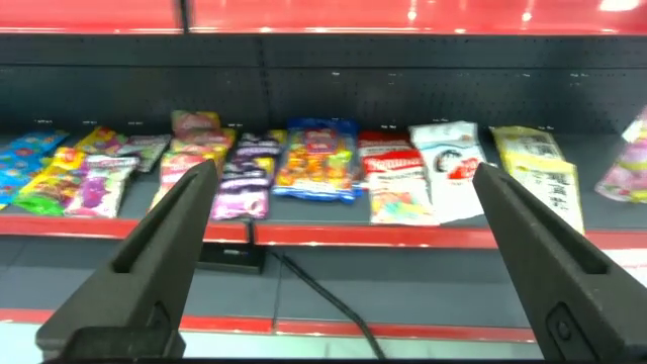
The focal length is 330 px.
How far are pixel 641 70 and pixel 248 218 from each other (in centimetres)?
85.7

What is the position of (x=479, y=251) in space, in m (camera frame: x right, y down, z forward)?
(0.485, 0.191, 1.003)

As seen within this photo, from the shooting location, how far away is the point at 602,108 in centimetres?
74.5

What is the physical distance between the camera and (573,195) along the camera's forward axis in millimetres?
635

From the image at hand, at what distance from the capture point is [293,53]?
0.676m

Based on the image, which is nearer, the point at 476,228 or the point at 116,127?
the point at 476,228

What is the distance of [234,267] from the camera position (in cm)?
95.3

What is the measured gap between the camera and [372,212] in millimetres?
637

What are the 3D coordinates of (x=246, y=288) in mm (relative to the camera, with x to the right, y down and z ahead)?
(-208, 281, 928)

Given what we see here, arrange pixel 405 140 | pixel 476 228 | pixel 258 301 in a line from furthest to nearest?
pixel 258 301, pixel 405 140, pixel 476 228

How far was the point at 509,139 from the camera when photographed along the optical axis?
75.4cm

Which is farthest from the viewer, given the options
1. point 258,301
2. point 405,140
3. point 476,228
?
point 258,301

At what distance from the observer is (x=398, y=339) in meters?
0.903

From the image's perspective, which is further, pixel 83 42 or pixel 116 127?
pixel 116 127

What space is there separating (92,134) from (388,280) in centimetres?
85.9

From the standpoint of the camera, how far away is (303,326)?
0.864m

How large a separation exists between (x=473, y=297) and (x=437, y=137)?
0.495 meters

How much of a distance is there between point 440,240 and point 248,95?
51.5cm

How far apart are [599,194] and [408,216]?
40.9 cm

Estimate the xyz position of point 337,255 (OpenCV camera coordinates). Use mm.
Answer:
(50, 201, 997)

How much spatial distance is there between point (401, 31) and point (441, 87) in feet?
1.442

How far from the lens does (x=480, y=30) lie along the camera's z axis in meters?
0.326
